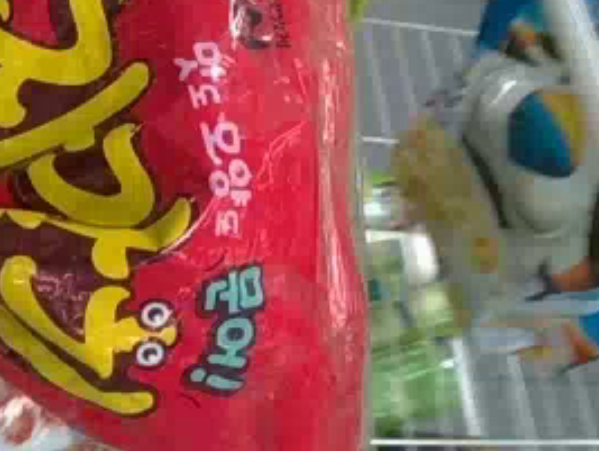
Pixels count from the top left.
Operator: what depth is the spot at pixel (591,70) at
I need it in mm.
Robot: 294 millimetres
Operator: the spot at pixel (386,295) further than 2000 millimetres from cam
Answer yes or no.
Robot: No
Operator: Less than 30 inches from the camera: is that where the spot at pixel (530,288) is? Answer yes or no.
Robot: Yes
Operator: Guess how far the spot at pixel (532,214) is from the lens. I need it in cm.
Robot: 50.5 centimetres
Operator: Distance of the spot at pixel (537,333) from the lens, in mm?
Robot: 550 millimetres
